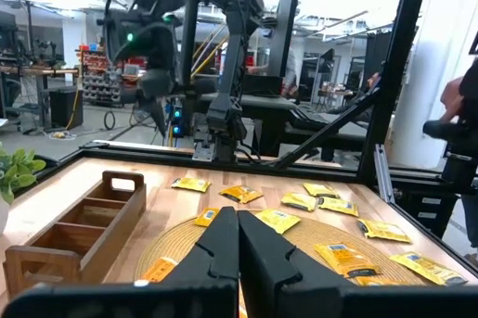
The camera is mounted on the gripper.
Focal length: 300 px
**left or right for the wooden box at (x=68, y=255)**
Left.

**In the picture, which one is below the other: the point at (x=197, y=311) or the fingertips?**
The point at (x=197, y=311).

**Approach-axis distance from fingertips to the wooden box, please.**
153 millimetres.

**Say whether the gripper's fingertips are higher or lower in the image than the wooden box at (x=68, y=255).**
Higher.

